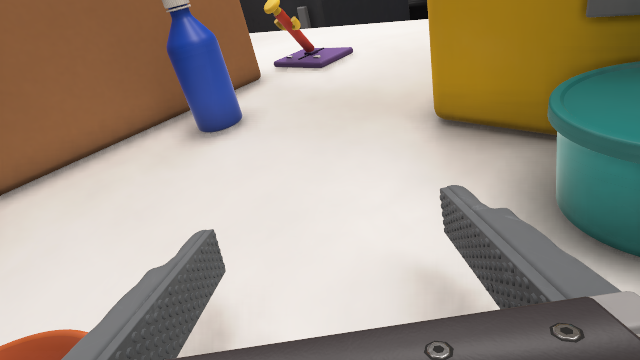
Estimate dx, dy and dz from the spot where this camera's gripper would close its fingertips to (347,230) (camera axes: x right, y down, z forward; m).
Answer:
(0.014, 0.008, 0.064)

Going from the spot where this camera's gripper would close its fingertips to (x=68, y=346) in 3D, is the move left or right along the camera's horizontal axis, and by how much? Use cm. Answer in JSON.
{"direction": "left", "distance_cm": 10.6}

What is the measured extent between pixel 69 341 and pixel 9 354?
26mm

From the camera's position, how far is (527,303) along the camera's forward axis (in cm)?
9.9

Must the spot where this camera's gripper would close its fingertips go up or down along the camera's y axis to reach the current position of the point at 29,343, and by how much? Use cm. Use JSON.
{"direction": "down", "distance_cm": 4.1}

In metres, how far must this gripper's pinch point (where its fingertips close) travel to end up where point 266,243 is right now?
0.08

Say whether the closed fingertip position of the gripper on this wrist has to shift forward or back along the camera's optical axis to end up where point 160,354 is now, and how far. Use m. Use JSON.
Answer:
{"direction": "back", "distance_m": 0.063}

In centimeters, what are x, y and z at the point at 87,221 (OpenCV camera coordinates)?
(-21.1, 3.8, 33.8)

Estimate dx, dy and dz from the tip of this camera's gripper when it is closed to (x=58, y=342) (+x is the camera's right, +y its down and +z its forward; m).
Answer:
(-0.110, 0.041, -0.033)

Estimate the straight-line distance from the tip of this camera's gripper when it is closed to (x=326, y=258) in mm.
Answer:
51

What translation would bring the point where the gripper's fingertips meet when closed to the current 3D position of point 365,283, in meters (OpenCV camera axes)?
(0.021, 0.032, 0.021)

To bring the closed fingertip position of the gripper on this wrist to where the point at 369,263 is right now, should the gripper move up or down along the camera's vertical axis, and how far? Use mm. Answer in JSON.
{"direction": "down", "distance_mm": 24}

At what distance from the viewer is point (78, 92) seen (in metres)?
0.47

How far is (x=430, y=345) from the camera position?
0.209 ft

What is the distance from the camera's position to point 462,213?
0.14 metres

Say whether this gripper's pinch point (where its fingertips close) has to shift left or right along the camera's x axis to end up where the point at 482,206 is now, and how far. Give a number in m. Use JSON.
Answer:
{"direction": "right", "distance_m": 0.058}

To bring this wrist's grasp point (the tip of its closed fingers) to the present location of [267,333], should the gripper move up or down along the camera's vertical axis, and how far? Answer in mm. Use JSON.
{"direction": "down", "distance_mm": 53}

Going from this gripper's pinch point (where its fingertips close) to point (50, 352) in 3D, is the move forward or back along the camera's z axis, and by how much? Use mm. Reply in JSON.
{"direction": "back", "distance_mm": 31}
